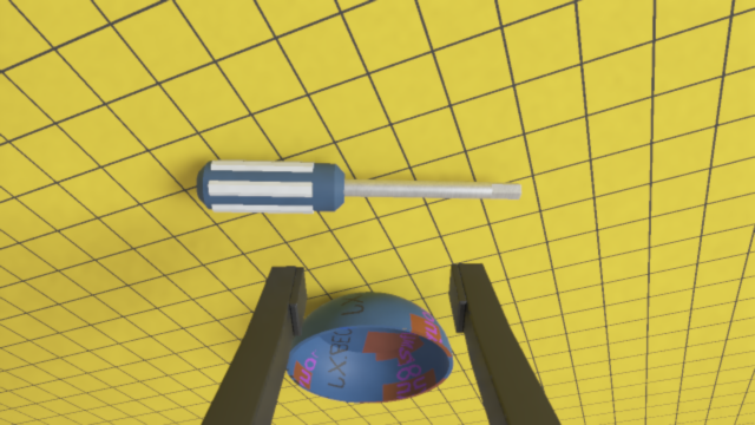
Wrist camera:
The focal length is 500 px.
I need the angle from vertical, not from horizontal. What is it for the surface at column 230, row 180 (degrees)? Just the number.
22
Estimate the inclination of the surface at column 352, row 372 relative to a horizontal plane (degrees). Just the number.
62
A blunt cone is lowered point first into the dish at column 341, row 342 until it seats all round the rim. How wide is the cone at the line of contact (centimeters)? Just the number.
7.2
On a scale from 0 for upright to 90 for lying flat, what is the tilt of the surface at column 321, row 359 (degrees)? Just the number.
33
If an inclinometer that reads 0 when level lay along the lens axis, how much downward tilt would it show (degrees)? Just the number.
43
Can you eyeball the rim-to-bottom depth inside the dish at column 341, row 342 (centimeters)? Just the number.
2.2
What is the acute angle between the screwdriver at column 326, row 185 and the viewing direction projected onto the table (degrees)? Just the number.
87
